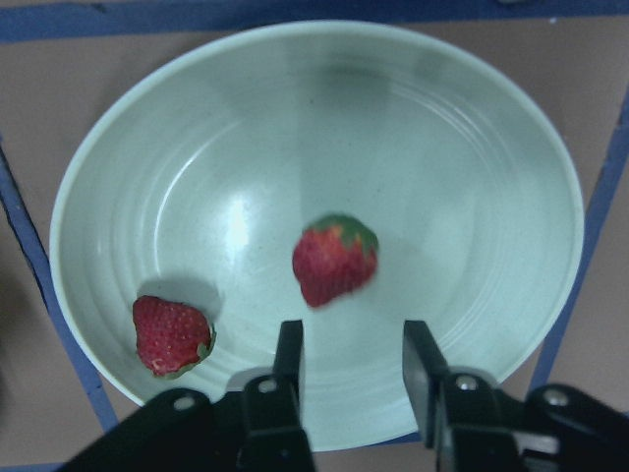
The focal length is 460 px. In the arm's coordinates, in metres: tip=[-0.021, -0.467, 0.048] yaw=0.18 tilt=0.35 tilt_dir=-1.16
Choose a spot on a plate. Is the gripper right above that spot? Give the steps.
Plate: at (282, 125)
Where the gripper would land: (344, 283)
Gap right in the picture ≈ -0.020 m
Gap up in the picture ≈ 0.067 m
Picture right, in the arm's axes = (cos(yaw), sin(yaw)) = (cos(0.18), sin(0.18)) = (0.984, 0.179)
Picture up, in the arm's axes = (-sin(yaw), cos(yaw)) = (-0.179, 0.984)
Move = gap right × picture right + gap up × picture up = -0.020 × (0.984, 0.179) + 0.067 × (-0.179, 0.984) = (-0.032, 0.062) m
Target = tip + move = (-0.021, -0.467) + (-0.032, 0.062) = (-0.053, -0.405) m
Distance to move = √((-0.032)² + 0.062²) = 0.070 m
Lined up (within 0.02 m)? 0.070 ≥ 0.02, so no
